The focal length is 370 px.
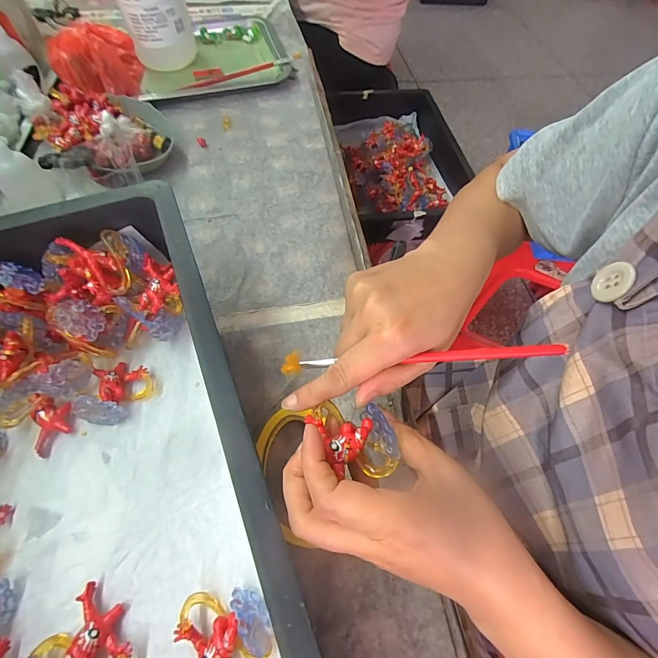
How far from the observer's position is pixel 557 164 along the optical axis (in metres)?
0.273

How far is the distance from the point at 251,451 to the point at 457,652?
18.8 centimetres

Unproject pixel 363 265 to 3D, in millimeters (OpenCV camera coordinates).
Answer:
(38, -69, 407)

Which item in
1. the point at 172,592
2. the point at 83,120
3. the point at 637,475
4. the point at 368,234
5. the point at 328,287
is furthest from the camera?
the point at 368,234

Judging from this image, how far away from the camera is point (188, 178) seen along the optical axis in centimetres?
45.1

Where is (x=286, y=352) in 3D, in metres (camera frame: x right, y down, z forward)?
(-0.039, 0.021, 0.341)

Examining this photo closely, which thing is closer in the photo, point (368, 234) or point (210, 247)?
point (210, 247)

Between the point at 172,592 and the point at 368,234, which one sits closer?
the point at 172,592

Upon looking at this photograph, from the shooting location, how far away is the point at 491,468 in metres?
0.285

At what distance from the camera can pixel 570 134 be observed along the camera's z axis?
260 millimetres

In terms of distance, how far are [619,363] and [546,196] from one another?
15.0 centimetres

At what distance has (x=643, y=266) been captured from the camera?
19.9 centimetres

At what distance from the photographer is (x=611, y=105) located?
0.237m

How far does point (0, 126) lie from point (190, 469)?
45.7cm

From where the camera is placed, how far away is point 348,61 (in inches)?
36.07

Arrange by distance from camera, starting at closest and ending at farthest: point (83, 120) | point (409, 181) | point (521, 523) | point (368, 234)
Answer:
1. point (521, 523)
2. point (83, 120)
3. point (368, 234)
4. point (409, 181)

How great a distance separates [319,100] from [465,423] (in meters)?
0.493

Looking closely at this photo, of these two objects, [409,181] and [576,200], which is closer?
[576,200]

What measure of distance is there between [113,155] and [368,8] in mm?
747

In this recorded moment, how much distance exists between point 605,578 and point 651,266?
170 mm

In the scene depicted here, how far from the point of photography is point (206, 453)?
0.287m

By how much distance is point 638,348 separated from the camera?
186 mm

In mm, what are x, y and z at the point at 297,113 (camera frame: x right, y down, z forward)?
(-44, -299, 517)
